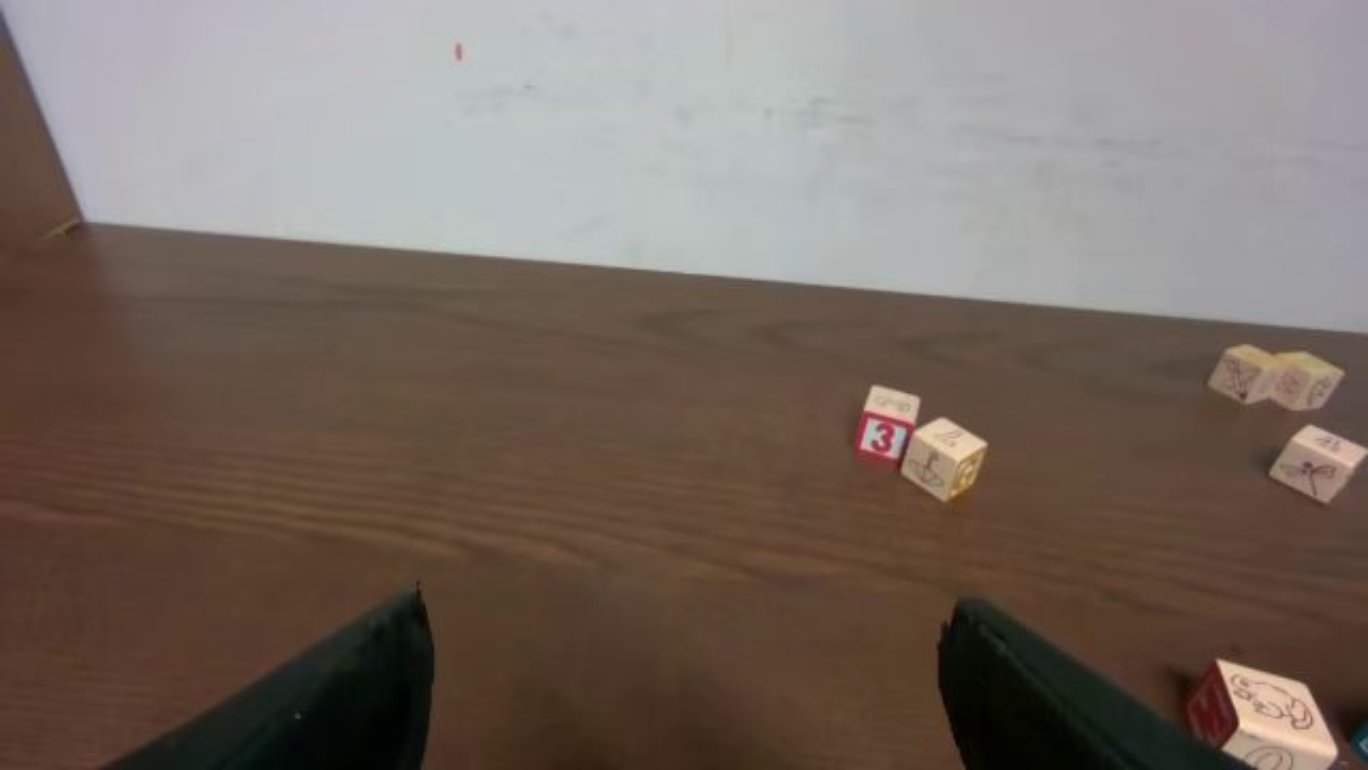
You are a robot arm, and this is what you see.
- In the real world, how wide is the pale block at (947, 452), in centimeters?
- 4.1 centimetres
- distance from camera to the white-faced block at (1317, 460), in centimeters?
- 39.4 centimetres
